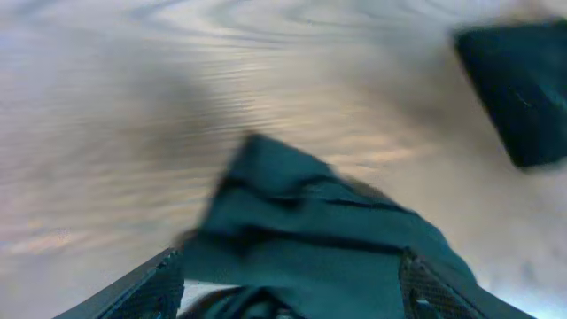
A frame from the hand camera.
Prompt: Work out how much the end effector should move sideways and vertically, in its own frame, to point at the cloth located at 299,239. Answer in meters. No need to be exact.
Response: right 0.01 and down 0.10

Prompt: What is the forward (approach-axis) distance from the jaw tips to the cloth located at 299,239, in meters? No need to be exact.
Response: 0.13

